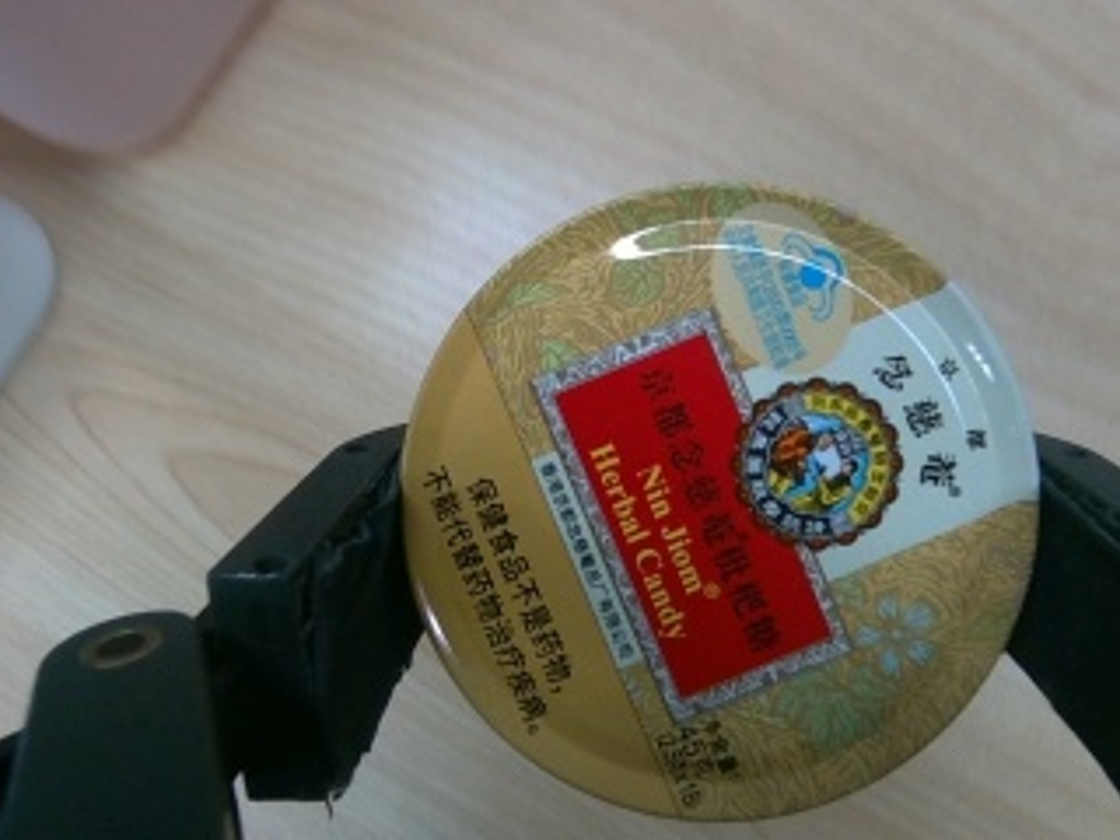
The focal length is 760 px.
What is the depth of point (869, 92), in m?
0.192
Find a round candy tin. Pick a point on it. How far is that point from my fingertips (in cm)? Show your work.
Where the fingertips would meet: at (695, 463), depth ≈ 11.2 cm
Round candy tin: at (722, 477), depth ≈ 7.6 cm
Ahead = object depth - fingertip depth = 7.6 - 11.2 = -3.6 cm
Right of the fingertips ≈ 0.0 cm
Down from the fingertips ≈ -0.1 cm
Total distance = √(ahead² + right² + down²) = √((-3.6)² + 0.0² + (-0.1)²) = 3.6 cm
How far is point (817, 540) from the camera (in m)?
0.076
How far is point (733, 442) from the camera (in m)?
0.075
